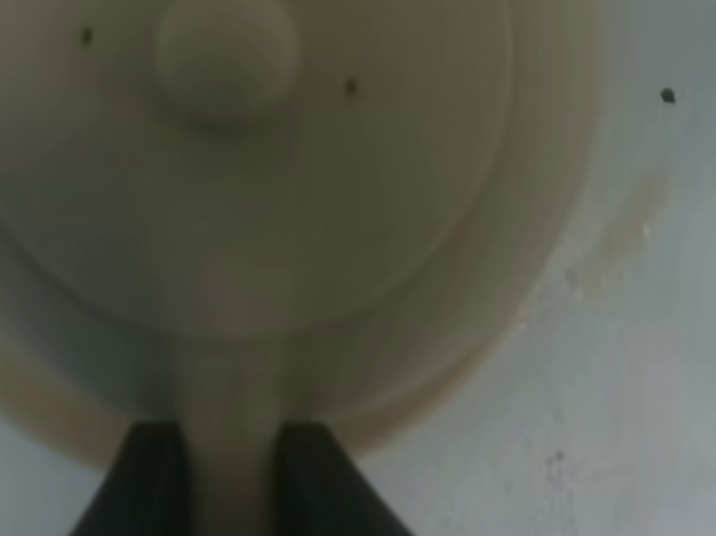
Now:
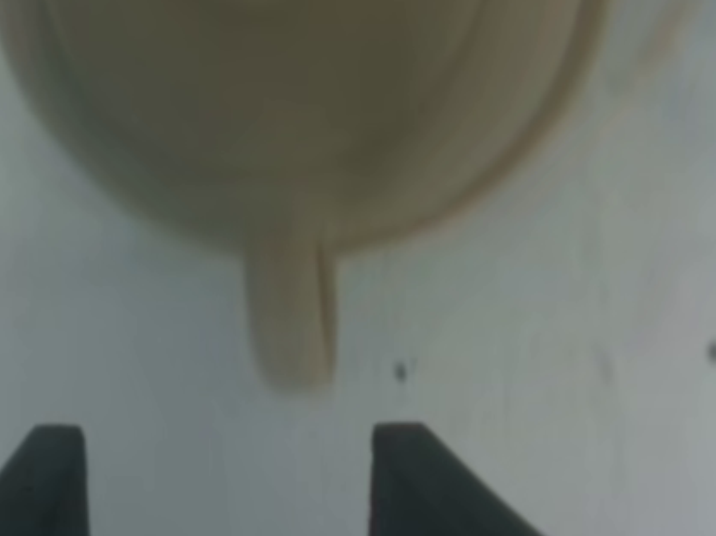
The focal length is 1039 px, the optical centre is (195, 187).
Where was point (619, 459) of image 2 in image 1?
out of view
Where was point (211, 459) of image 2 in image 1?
out of view
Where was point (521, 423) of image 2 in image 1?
out of view
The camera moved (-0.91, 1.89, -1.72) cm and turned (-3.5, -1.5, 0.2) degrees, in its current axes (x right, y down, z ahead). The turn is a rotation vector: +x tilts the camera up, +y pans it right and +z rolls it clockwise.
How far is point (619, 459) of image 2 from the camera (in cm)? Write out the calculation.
Same point in image 1: out of view, so can't triangulate
Estimated depth ≈ 20.4 cm
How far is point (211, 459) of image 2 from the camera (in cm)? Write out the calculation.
Same point in image 1: out of view, so can't triangulate
Estimated depth ≈ 22.2 cm
